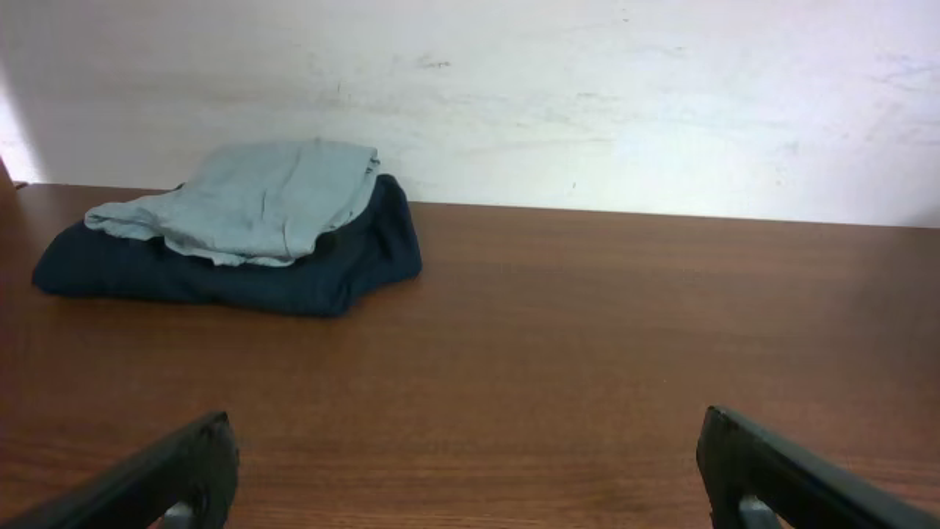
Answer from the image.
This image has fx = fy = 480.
| forward gap from the fingertips along the tool axis to the light blue-grey fabric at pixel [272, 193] (inches) | 13.6 |
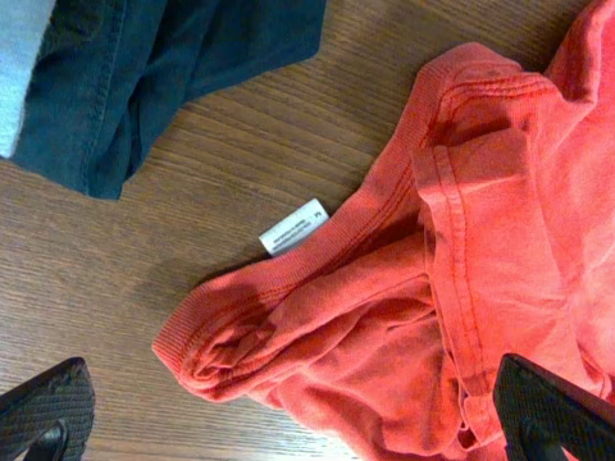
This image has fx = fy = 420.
| forward gap from the fingertips along the tool axis to the small white tag (inches) | 4.3 |
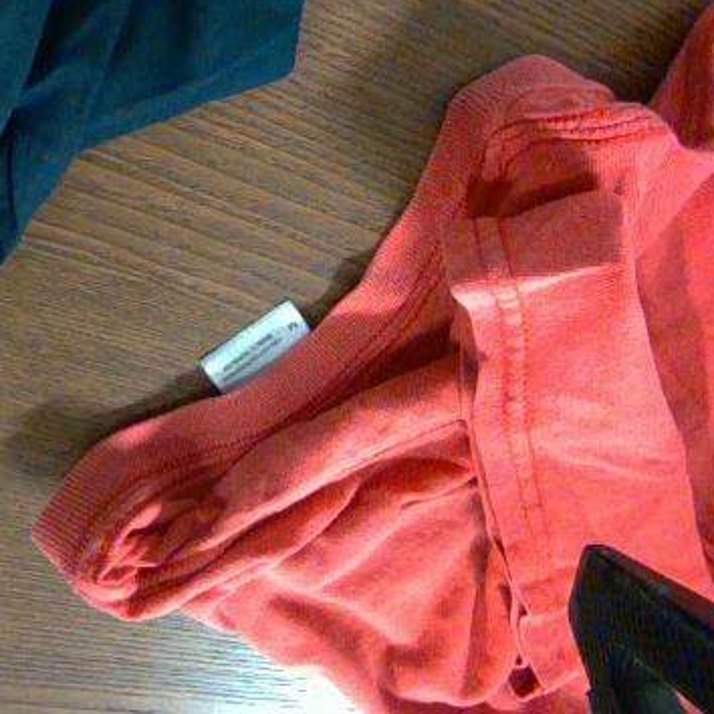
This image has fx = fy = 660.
| forward gap from the fingertips along the tool axis to the dark blue garment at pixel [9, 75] (inches) | 3.1 |
